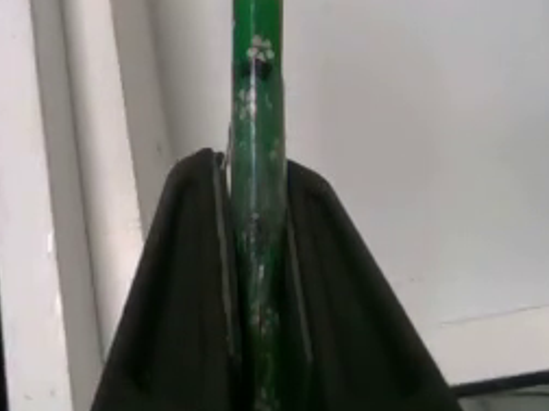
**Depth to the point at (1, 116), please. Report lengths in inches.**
8.0 inches

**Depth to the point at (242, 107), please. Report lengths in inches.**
4.4 inches

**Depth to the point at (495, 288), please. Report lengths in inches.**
14.1 inches

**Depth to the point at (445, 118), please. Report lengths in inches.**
15.1 inches

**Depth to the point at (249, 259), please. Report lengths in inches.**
4.1 inches

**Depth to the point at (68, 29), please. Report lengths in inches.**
9.6 inches

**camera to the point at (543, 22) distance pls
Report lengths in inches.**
15.7 inches

